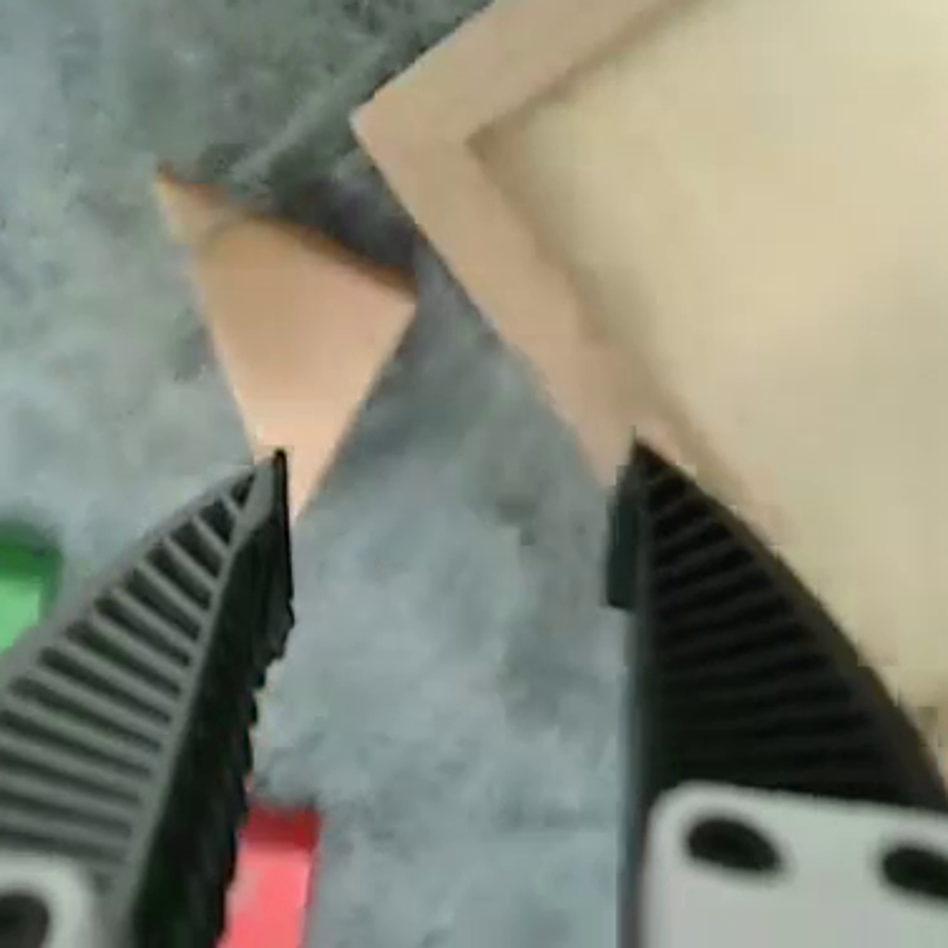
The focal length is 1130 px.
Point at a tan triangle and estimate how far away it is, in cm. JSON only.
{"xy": [292, 333], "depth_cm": 14.0}
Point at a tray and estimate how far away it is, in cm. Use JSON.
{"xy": [529, 308], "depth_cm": 14.4}
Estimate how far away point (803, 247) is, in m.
0.143
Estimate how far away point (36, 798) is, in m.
0.081
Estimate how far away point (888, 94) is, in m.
0.136
